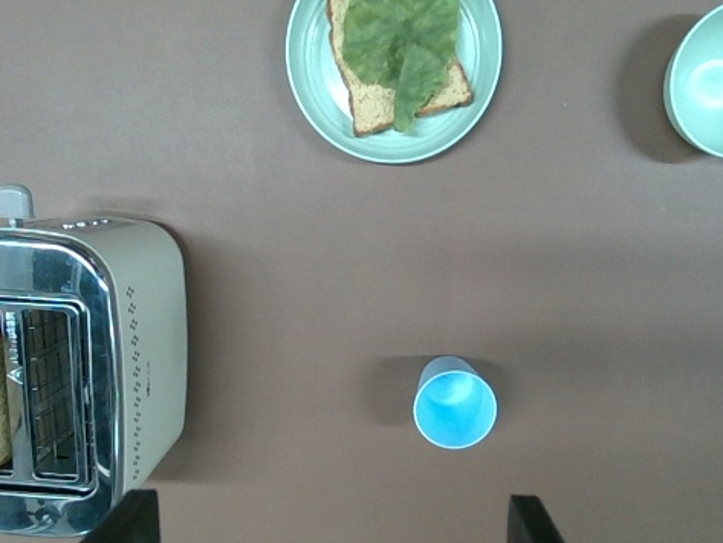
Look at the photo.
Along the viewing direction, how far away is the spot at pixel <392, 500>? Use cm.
64.9 centimetres
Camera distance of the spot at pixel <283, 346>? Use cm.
62.6 centimetres
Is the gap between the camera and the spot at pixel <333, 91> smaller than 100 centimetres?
yes
